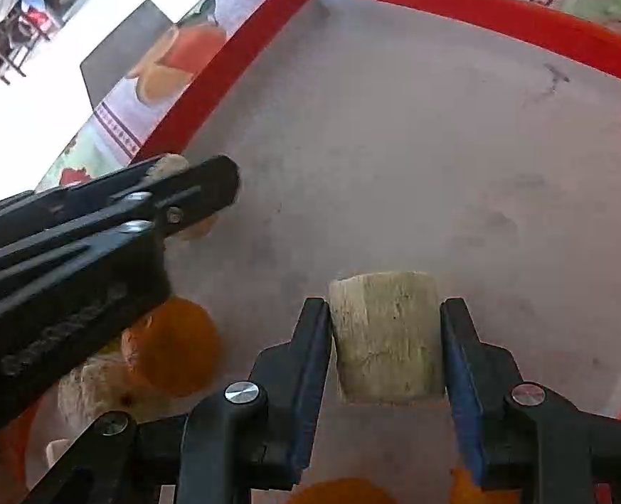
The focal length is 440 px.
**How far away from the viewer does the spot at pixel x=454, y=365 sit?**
96 millimeters

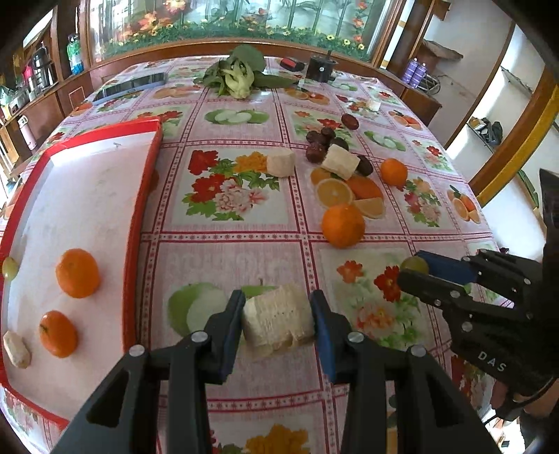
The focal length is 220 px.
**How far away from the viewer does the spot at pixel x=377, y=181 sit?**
235 millimeters

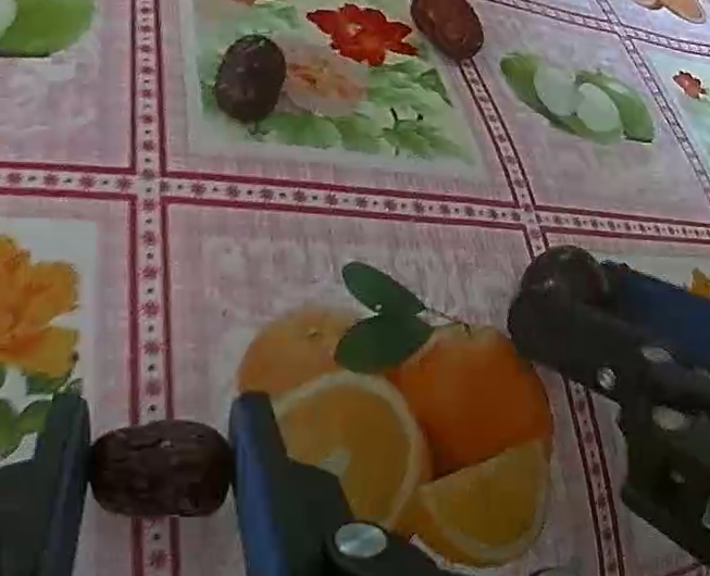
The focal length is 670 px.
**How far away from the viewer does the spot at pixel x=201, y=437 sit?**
113 millimeters

